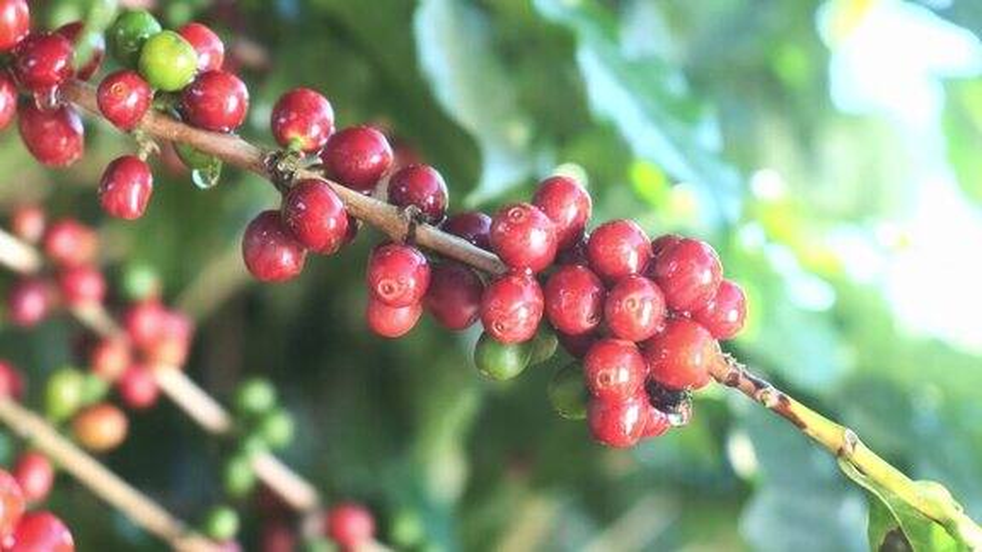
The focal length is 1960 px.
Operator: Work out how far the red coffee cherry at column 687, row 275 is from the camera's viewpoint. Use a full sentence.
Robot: The distance between the lens and the red coffee cherry at column 687, row 275 is 40.0 cm.
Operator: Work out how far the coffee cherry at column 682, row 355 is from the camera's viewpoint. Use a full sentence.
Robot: The distance between the lens and the coffee cherry at column 682, row 355 is 39.6 cm.
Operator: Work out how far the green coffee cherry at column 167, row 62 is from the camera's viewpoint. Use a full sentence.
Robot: The distance between the lens and the green coffee cherry at column 167, row 62 is 41.8 cm.
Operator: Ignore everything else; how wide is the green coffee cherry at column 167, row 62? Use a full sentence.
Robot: Width-wise, the green coffee cherry at column 167, row 62 comes in at 1.3 cm.
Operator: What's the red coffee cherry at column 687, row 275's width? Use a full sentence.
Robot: To fit around the red coffee cherry at column 687, row 275, the fingers should spread 1.5 cm.
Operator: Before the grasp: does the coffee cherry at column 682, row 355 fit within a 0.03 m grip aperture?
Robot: Yes
